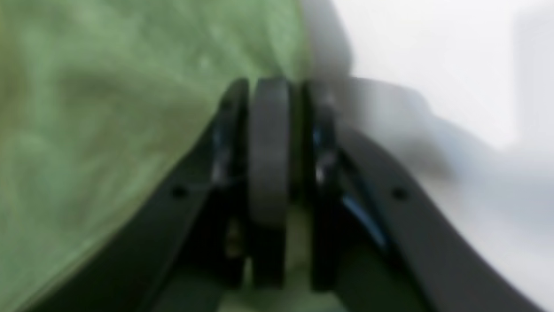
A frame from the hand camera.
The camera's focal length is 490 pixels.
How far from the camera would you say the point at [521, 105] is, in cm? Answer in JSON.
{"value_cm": 12}
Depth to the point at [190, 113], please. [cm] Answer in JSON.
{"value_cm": 14}
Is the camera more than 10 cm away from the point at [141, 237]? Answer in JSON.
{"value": false}
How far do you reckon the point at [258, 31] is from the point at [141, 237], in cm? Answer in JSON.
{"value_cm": 7}
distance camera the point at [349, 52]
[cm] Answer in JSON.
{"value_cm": 12}
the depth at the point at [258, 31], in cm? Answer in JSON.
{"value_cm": 12}
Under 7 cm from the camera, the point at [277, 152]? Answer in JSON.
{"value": false}
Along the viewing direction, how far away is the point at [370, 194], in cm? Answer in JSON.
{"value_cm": 8}
